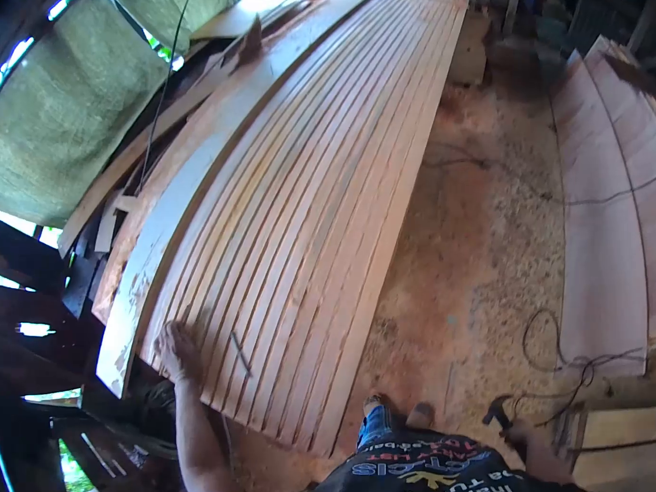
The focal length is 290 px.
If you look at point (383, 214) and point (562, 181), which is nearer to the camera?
point (383, 214)

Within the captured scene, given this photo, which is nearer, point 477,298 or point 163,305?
point 163,305

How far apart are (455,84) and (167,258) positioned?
2.298m

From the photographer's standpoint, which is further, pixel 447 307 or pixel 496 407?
pixel 447 307

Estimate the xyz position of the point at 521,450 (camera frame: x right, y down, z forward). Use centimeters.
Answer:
(40.2, 45.8, 41.8)

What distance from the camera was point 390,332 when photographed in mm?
1336

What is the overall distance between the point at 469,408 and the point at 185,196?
1.311 meters

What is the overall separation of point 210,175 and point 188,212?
116 millimetres

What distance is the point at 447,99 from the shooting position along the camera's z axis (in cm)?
192.0

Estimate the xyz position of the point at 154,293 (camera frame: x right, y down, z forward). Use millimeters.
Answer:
(-432, 106, 619)

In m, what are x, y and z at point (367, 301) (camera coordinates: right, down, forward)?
(0.072, 0.102, 0.531)

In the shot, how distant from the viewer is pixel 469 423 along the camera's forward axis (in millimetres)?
964

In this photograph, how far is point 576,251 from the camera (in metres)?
1.075

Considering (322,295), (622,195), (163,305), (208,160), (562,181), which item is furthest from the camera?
(562,181)

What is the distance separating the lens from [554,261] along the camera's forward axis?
1.166 meters

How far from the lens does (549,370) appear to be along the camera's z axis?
957 millimetres

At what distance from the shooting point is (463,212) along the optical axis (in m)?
1.457

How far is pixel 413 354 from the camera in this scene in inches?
49.91

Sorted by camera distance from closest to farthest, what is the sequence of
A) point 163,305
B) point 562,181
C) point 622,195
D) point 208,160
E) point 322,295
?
point 322,295, point 163,305, point 208,160, point 622,195, point 562,181

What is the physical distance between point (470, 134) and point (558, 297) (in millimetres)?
1202

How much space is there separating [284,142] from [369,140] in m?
0.225

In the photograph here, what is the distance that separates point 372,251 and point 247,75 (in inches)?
32.06

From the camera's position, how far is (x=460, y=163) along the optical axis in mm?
1639
